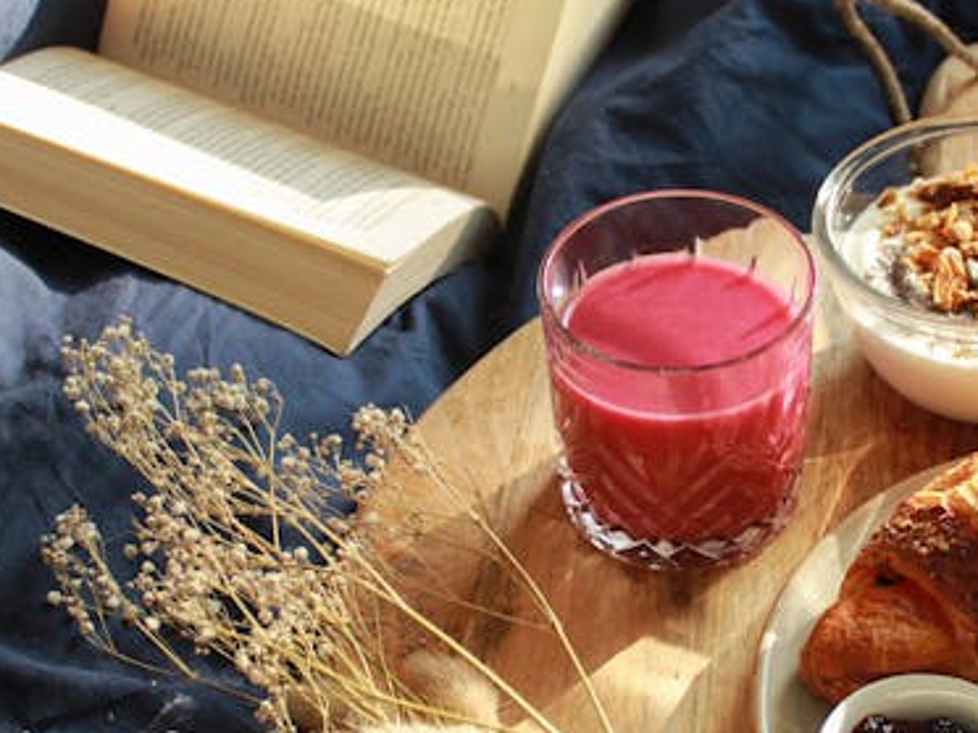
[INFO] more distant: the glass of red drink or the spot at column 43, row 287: The spot at column 43, row 287
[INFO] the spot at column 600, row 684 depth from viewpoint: 88 cm
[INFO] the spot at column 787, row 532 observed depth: 92 cm
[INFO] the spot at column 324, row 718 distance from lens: 82 cm
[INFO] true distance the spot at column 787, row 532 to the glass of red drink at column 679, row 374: 9 cm
